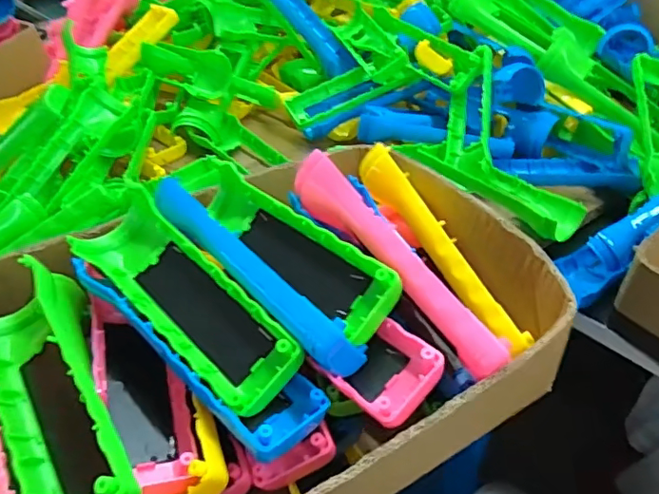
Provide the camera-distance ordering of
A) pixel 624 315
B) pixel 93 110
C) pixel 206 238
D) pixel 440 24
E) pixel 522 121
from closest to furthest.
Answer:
pixel 206 238 → pixel 624 315 → pixel 93 110 → pixel 522 121 → pixel 440 24

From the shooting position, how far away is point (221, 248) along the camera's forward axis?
28.5 cm

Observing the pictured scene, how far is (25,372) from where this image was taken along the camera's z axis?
270 millimetres

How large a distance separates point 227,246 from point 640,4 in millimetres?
652

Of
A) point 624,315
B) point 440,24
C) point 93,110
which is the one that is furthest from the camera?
point 440,24

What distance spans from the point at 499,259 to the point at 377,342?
10.7 centimetres

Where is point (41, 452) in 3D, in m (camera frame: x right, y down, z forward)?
(-0.126, 0.090, 0.234)

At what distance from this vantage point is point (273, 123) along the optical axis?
62.5 centimetres

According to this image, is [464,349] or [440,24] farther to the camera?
[440,24]

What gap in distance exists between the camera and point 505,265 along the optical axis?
1.057ft

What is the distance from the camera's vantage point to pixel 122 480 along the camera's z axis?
19.7 cm

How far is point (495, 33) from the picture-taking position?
587 millimetres

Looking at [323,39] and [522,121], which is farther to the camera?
[323,39]

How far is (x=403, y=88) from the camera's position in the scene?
22.76 inches

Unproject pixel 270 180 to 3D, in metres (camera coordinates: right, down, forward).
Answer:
(-0.042, -0.047, 0.383)

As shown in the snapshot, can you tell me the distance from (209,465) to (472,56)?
0.463 metres

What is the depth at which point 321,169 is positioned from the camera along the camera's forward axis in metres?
0.303

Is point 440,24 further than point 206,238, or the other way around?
point 440,24

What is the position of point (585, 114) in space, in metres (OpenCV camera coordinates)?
(0.258, -0.134, 0.535)

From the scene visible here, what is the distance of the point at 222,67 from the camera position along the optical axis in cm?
56.6

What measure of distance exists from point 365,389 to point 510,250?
12.5 cm

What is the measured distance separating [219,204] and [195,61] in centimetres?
30.2

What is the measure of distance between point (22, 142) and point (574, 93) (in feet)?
1.767
